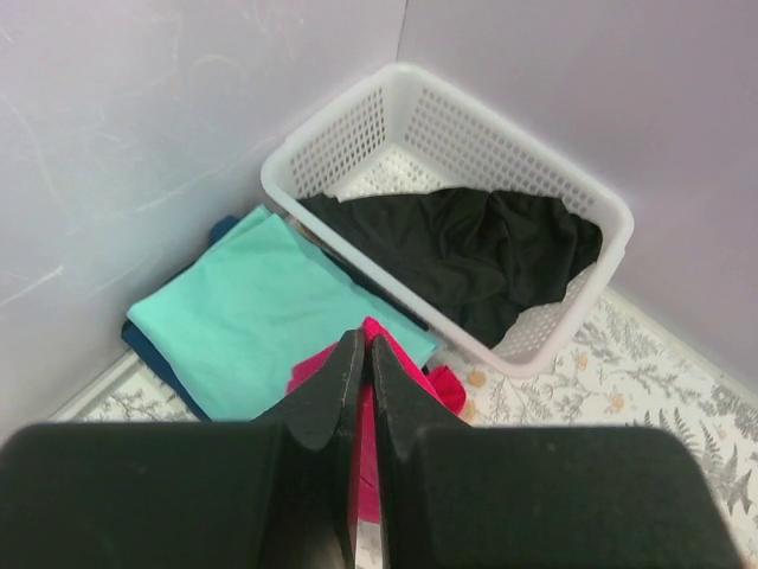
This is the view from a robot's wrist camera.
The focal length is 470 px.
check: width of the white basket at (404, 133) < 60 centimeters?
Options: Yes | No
Yes
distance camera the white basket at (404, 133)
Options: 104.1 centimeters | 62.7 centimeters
62.7 centimeters
